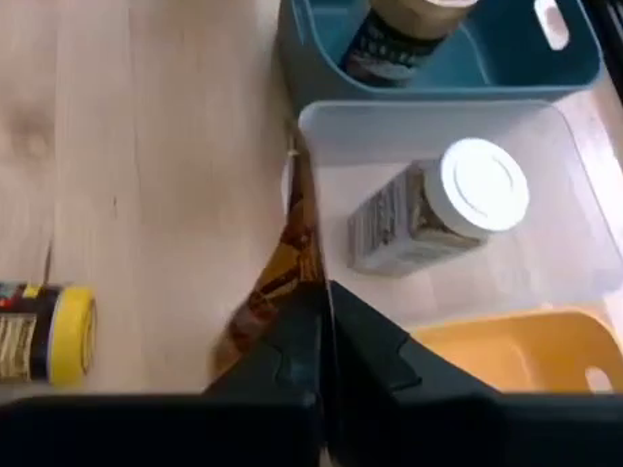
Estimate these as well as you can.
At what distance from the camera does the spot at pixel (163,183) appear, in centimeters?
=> 27.1 centimeters
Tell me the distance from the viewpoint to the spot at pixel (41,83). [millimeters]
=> 267 millimeters
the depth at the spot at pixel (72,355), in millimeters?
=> 186 millimeters
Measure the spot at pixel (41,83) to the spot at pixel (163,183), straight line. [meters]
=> 0.104 meters
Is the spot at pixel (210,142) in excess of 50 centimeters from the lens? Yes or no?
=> No
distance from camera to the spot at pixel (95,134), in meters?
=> 0.267 meters
